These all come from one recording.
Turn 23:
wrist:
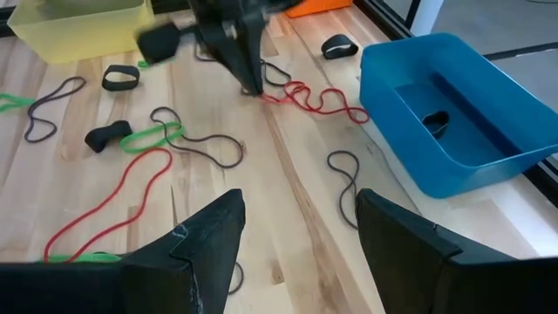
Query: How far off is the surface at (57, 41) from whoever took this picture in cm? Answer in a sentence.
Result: Relative to the camera, the surface at (57, 41) sits at a depth of 41.0 centimeters.
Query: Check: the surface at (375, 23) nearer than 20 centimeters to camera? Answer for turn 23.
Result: Nope.
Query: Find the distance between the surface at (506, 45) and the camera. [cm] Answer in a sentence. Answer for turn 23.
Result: Looking through the camera, the surface at (506, 45) is about 188.6 centimeters away.
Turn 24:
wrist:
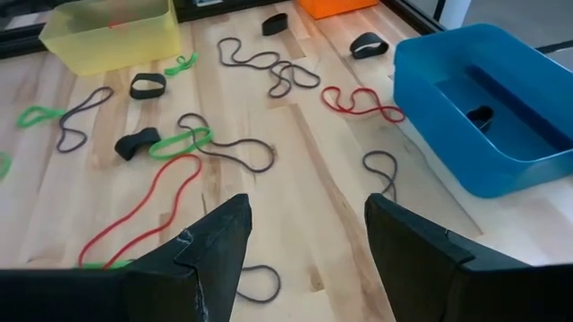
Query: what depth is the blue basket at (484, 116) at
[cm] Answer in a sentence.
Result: In camera coordinates, the blue basket at (484, 116) has a depth of 30.9 centimeters.
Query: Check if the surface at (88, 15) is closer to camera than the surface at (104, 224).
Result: Nope.
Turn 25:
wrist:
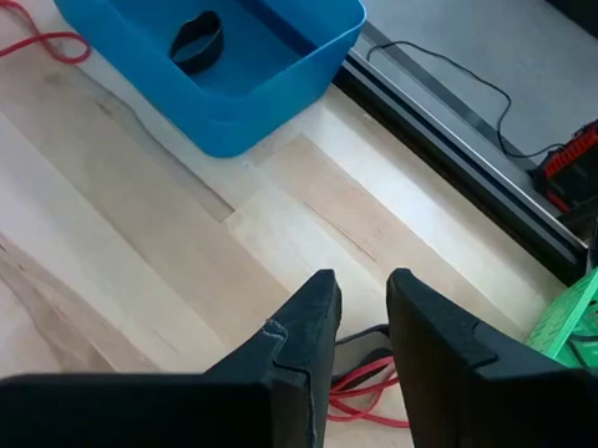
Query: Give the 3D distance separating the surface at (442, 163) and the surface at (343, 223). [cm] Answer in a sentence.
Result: Taking depth into account, the surface at (442, 163) and the surface at (343, 223) are 8.9 centimeters apart.
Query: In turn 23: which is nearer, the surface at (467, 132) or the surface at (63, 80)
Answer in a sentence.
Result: Between the surface at (467, 132) and the surface at (63, 80), the one that comes first in depth is the surface at (467, 132).
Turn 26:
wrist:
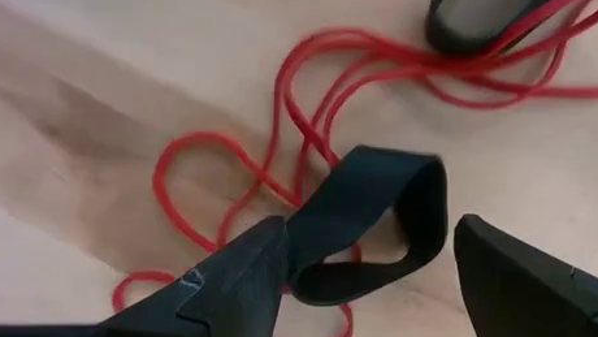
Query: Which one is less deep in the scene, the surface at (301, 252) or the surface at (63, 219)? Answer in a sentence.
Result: Comparing the surface at (301, 252) and the surface at (63, 219), the smaller distance from the camera belongs to the surface at (301, 252).
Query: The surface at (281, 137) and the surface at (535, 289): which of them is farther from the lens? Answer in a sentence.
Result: Comparing how far the surface at (281, 137) and the surface at (535, 289) are from the camera, the farther is the surface at (281, 137).
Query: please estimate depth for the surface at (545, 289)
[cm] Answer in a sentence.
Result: The distance from the camera to the surface at (545, 289) is 6.6 centimeters.
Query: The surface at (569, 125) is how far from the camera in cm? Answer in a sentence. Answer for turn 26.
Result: Relative to the camera, the surface at (569, 125) sits at a depth of 12.2 centimeters.
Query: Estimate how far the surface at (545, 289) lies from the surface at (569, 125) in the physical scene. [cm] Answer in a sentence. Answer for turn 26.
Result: The estimated distance from the surface at (545, 289) to the surface at (569, 125) is 7.7 centimeters.
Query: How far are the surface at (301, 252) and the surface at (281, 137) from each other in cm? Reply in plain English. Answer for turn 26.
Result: Straight-line distance, the surface at (301, 252) to the surface at (281, 137): 3.5 centimeters.
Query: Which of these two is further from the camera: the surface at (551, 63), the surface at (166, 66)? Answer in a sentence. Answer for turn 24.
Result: Of the surface at (551, 63) and the surface at (166, 66), the one farther from the camera is the surface at (166, 66).
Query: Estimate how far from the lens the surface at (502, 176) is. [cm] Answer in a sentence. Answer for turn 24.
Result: The surface at (502, 176) has a depth from the camera of 23.0 centimeters.
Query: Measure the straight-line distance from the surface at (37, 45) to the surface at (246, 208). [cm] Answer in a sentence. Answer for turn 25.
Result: The distance separating the surface at (37, 45) and the surface at (246, 208) is roughly 17.4 centimeters.
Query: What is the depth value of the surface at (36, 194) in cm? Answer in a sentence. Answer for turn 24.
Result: The image puts the surface at (36, 194) at a depth of 31.1 centimeters.
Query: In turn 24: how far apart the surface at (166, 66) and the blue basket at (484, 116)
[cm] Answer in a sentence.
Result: As the crow flies, the surface at (166, 66) to the blue basket at (484, 116) is 43.3 centimeters.
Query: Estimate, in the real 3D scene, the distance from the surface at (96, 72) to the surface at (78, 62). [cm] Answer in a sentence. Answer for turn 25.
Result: The surface at (96, 72) and the surface at (78, 62) sit about 1.3 centimeters from each other.
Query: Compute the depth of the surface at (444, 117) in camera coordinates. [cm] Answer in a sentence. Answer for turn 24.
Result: Relative to the camera, the surface at (444, 117) sits at a depth of 26.9 centimeters.
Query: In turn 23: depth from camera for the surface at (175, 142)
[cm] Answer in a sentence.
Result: The estimated depth of the surface at (175, 142) from the camera is 33.4 centimeters.
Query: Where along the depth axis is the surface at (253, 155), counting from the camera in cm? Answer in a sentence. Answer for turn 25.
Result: Looking through the camera, the surface at (253, 155) is about 26.5 centimeters away.
